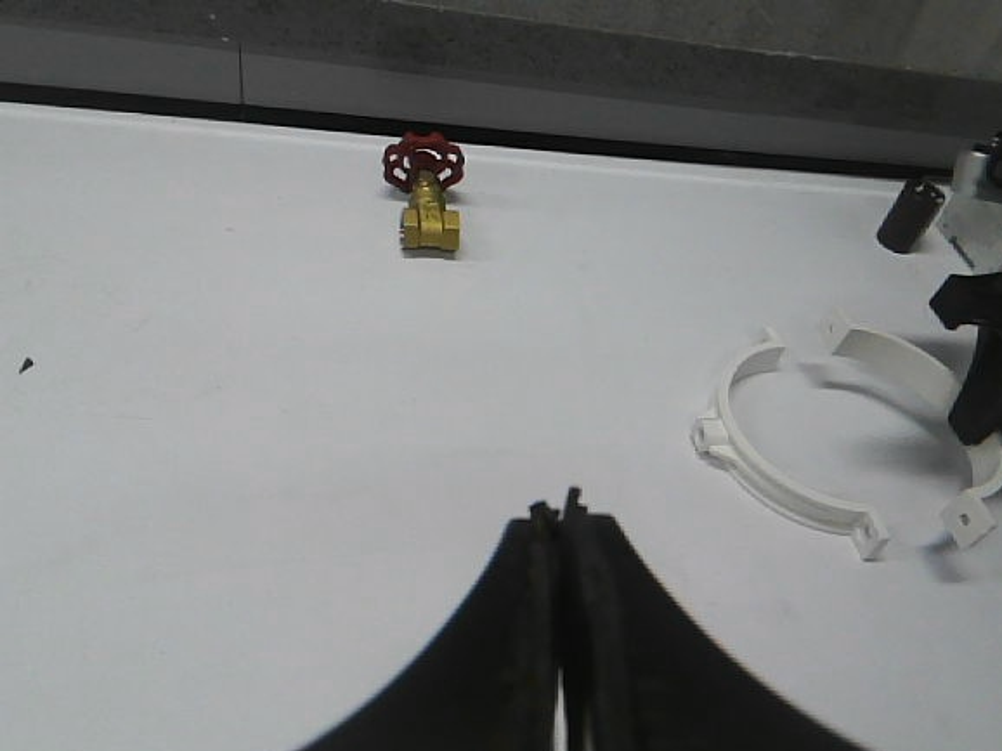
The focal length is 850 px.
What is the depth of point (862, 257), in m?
0.619
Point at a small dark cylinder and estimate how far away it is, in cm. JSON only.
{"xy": [905, 212], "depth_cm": 61.2}
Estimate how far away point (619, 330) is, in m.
0.512
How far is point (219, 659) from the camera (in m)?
0.326
